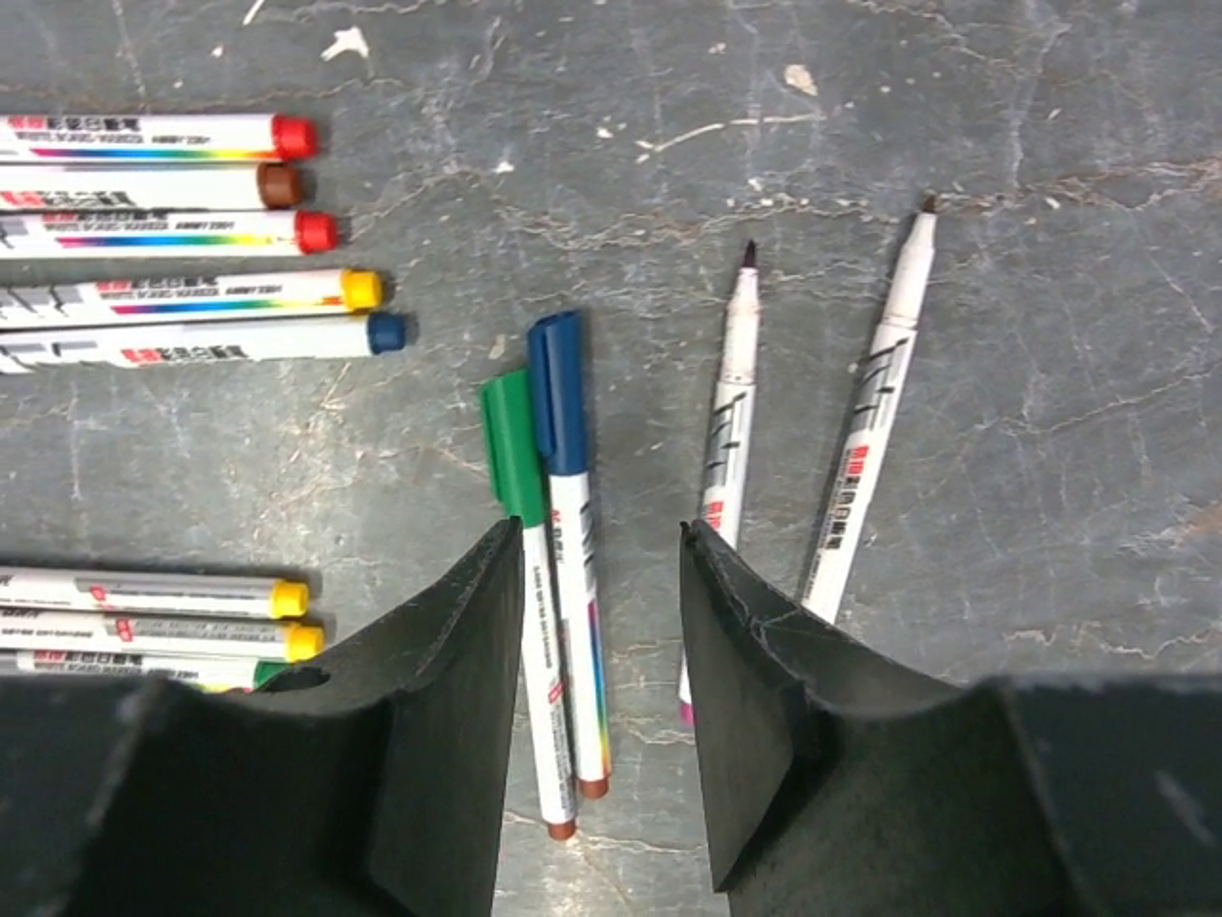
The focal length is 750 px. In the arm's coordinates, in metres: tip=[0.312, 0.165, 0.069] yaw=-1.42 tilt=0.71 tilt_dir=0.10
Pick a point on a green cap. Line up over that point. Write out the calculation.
Green cap: at (510, 446)
Where the gripper would land: (594, 483)
Gap right in the image ≈ -0.021 m
Gap up in the image ≈ 0.012 m
Image right, in the arm's axes = (cos(yaw), sin(yaw)) = (cos(-1.42), sin(-1.42)) = (0.150, -0.989)
Image up, in the arm's axes = (-sin(yaw), cos(yaw)) = (0.989, 0.150)
Move = gap right * image right + gap up * image up = -0.021 * (0.150, -0.989) + 0.012 * (0.989, 0.150) = (0.009, 0.023) m
New position = tip + move = (0.312, 0.165) + (0.009, 0.023) = (0.321, 0.188) m
Length of the move = sqrt(0.009^2 + 0.023^2) = 0.025 m
Lined up to begin with (within 0.02 m)? 0.025 >= 0.02, so no
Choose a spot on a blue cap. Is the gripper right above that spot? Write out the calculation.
Blue cap: at (556, 392)
Where the gripper would land: (594, 483)
Gap right in the image ≈ -0.009 m
Gap up in the image ≈ 0.027 m
Image right, in the arm's axes = (cos(yaw), sin(yaw)) = (cos(-1.42), sin(-1.42)) = (0.150, -0.989)
Image up, in the arm's axes = (-sin(yaw), cos(yaw)) = (0.989, 0.150)
Move = gap right * image right + gap up * image up = -0.009 * (0.150, -0.989) + 0.027 * (0.989, 0.150) = (0.025, 0.013) m
New position = tip + move = (0.312, 0.165) + (0.025, 0.013) = (0.337, 0.178) m
Length of the move = sqrt(0.025^2 + 0.013^2) = 0.028 m
Lined up (within 0.02 m)? 0.028 >= 0.02, so no
